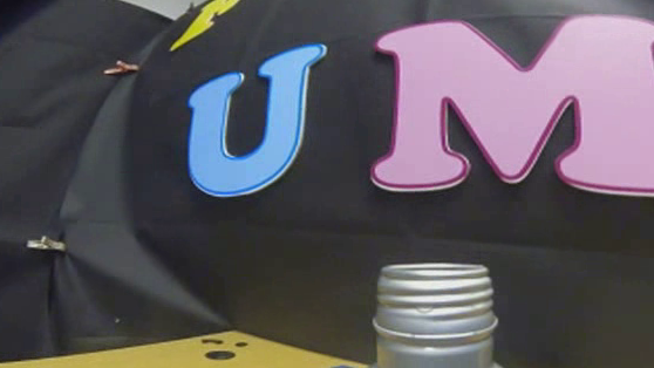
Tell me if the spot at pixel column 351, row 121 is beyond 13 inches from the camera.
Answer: Yep.
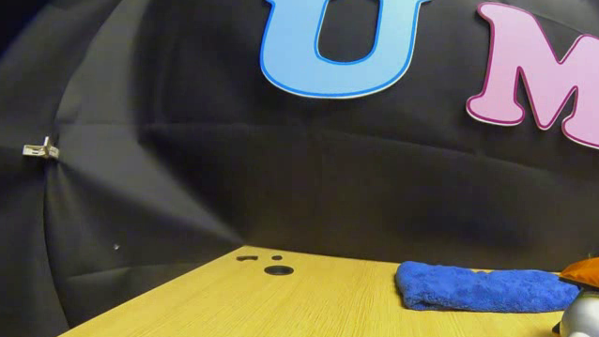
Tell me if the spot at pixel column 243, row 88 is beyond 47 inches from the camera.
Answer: Nope.
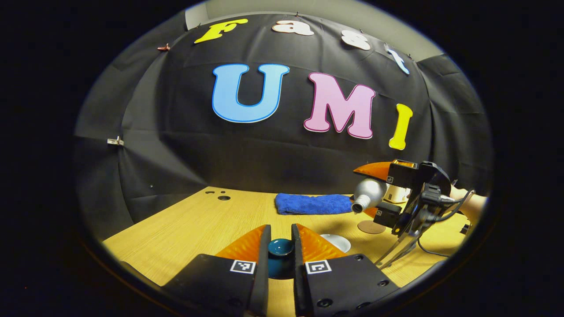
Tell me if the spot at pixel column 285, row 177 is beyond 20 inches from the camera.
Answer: Yep.
